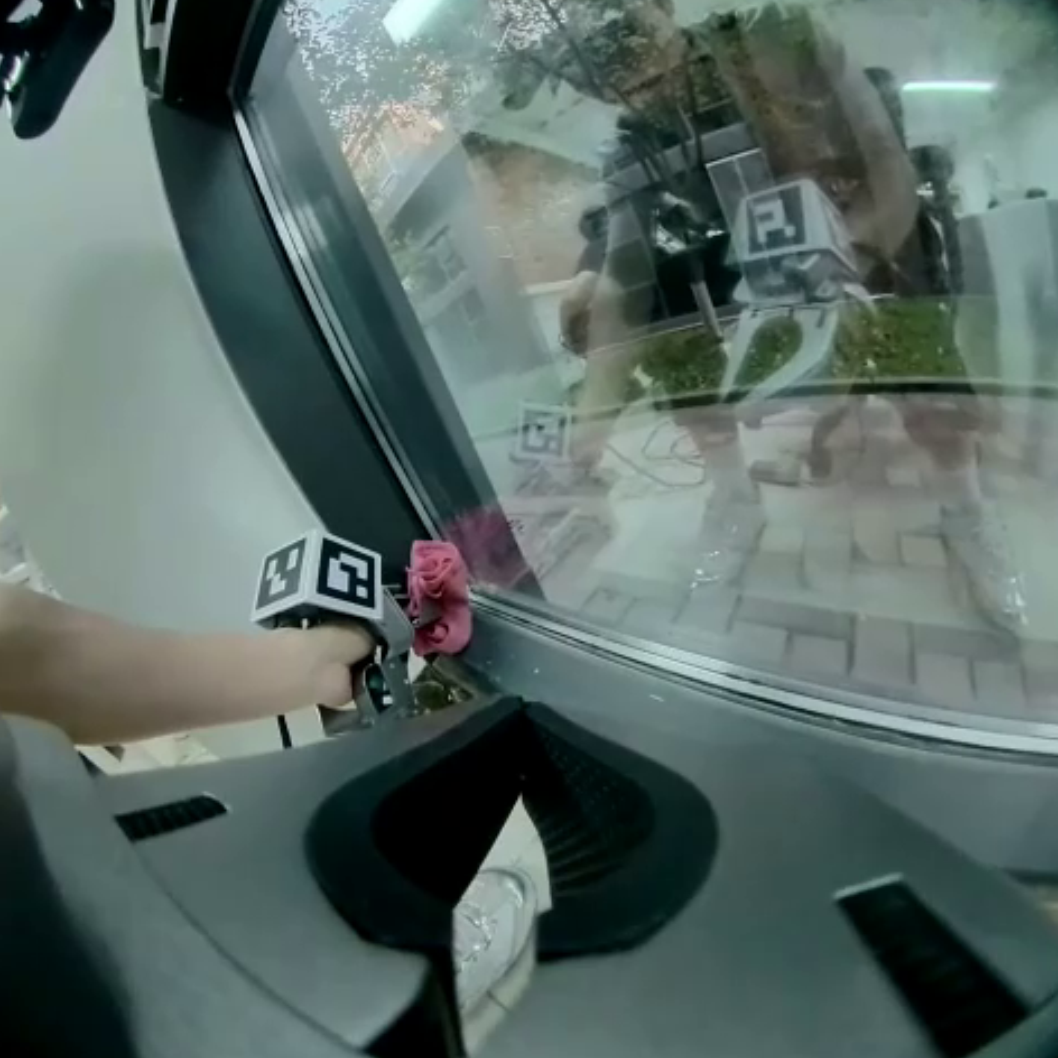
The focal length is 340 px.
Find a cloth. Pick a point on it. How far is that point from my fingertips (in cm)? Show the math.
Where the fingertips would meet: at (504, 695), depth ≈ 10.7 cm
Cloth: at (438, 595), depth ≈ 36.0 cm
Forward = object depth - fingertip depth = 36.0 - 10.7 = 25.3 cm
Right of the fingertips ≈ -8.8 cm
Down from the fingertips ≈ 1.1 cm
Distance = sqrt(forward^2 + right^2 + down^2) = sqrt(25.3^2 + (-8.8)^2 + 1.1^2) = 26.8 cm
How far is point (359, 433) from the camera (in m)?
0.33
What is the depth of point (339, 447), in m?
0.32
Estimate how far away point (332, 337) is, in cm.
29.0
